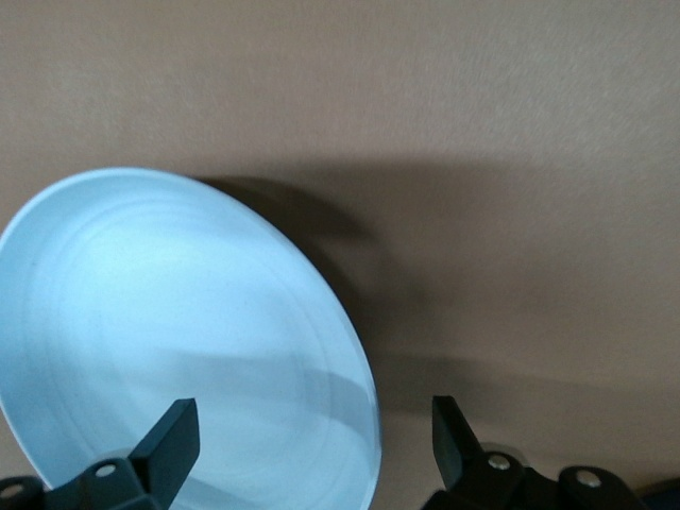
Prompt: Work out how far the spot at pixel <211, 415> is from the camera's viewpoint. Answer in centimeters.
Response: 20.6 centimeters

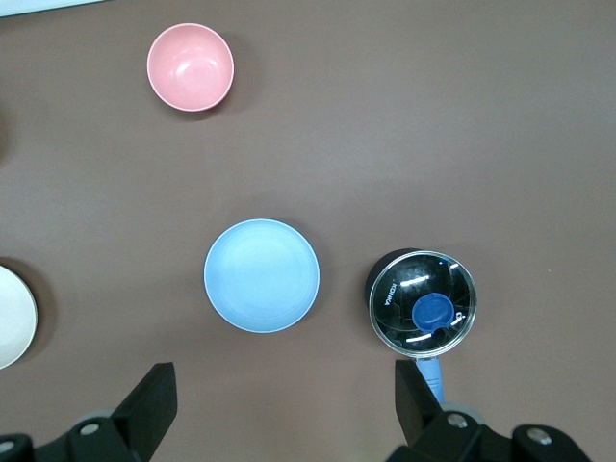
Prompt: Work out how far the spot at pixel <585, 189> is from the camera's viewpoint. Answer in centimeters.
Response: 65.6 centimeters

